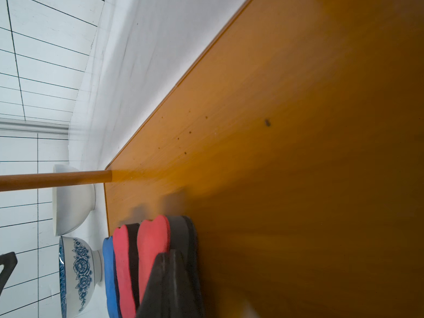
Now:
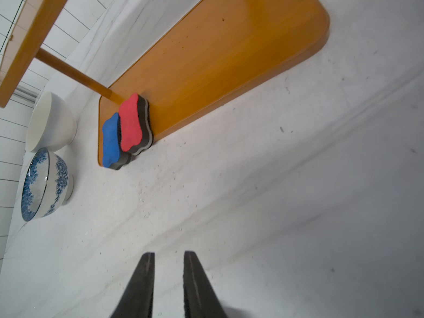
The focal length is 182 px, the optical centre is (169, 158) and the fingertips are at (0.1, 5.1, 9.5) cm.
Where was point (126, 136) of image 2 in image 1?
[122, 297]
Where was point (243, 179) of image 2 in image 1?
out of view
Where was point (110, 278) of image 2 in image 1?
out of view
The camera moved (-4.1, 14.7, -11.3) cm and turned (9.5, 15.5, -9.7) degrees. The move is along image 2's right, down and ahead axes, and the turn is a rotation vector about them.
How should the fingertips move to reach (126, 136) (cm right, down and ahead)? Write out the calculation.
Match in image 1: (122, 297)
Lens distortion: small
Corrected for the turn = (122, 297) rotated by (-9.5, -15.5, 9.7) degrees = (14, 362)
Disparity in y = 362 - 136 = 226 px
Pixels from centre = 362 - 158 = 204 px
Depth = (focal length × move down - pixels from centre × move ahead) / disparity = (182 × 14.7 - 204 × (-11.3)) / 226 = (2675.4 - (-2305.2)) / 226 = 4980.6 / 226 = 22.0 cm
Right of the camera ≈ -5.2 cm
Down from the camera ≈ -2.5 cm
From the fingertips = (right, down, depth) - fingertips = (-5.2, -2.5, 22.0) - (0.1, 5.1, 9.5) = (-5.3, -7.6, 12.5) cm
Would the fingertips close on that exact spot? no
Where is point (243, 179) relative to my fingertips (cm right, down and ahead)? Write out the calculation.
Match in image 1: out of view, so can't triangulate
Depth by eye ≈ 15.7 cm
Right of the camera = (x - centre x) × depth / focal length = (243 - 169) × 15.7 / 182 = 6.4 cm
Down from the camera = (y - centre y) × depth / focal length = (179 - 158) × 15.7 / 182 = 1.8 cm
From the fingertips = (right, down, depth) - fingertips = (6.4, 1.8, 15.7) - (0.1, 5.1, 9.5) = (6.3, -3.3, 6.2) cm
Would the fingertips close on that exact spot? no
